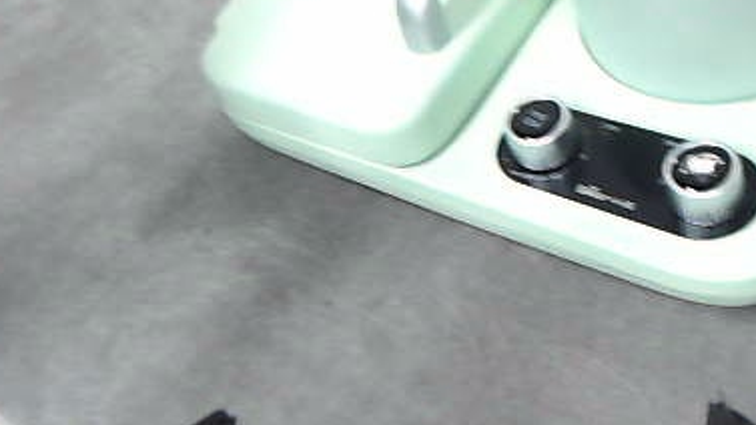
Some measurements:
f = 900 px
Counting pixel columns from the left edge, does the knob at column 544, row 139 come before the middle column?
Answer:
No.
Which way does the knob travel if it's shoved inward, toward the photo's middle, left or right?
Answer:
Left.
